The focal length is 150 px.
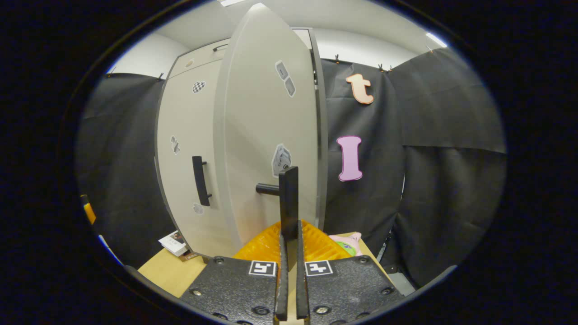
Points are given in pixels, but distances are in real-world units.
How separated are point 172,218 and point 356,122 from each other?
1.14m

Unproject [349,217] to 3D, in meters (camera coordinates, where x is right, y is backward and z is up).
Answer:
(0.445, -0.950, -0.438)

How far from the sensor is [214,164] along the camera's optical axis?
13.36 inches

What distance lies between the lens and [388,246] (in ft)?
3.06

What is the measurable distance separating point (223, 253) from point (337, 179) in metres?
0.79

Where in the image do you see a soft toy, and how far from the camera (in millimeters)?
(345, 243), 580 millimeters

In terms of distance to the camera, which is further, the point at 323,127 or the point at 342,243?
the point at 342,243

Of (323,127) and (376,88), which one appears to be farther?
(376,88)

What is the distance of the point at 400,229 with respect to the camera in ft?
2.69

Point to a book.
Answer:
(174, 243)

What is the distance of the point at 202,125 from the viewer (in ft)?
1.06

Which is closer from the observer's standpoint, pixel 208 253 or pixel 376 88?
pixel 208 253

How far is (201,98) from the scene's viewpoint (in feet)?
1.02

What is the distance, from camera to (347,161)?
861 millimetres

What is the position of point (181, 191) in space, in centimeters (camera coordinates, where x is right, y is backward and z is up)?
(-34.0, -35.7, -9.2)

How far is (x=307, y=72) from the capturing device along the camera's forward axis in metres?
0.27

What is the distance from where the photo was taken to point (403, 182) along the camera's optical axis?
873mm

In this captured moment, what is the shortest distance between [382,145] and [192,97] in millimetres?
1096

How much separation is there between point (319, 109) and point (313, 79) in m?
0.09
